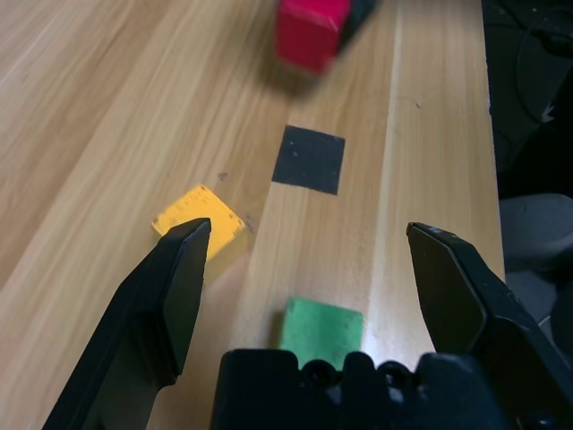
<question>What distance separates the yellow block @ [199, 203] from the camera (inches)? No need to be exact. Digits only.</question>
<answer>8</answer>
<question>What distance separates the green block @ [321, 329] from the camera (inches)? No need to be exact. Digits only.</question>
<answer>7</answer>
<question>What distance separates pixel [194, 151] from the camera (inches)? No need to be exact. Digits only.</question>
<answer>10</answer>
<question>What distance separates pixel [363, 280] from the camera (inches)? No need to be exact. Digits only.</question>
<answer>9</answer>
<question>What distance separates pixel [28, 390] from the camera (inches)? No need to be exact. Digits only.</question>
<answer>7</answer>
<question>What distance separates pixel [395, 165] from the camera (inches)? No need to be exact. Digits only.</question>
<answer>11</answer>
